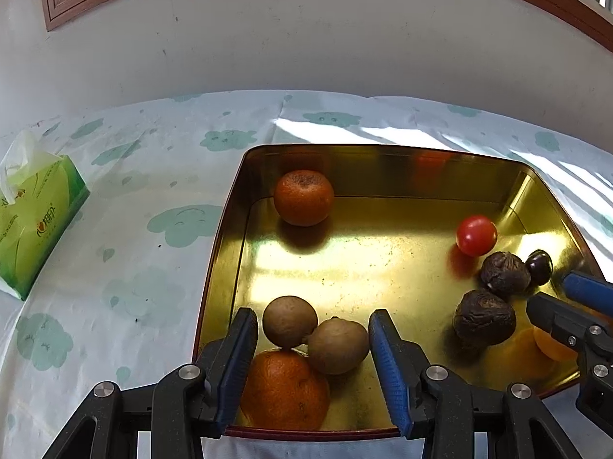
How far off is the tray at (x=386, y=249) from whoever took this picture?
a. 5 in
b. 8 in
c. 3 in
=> b
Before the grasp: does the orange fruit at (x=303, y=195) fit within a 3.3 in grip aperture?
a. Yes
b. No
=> a
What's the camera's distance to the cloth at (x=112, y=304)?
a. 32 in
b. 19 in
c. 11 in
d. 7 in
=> d
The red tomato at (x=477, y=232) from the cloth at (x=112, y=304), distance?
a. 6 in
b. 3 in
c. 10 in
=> c
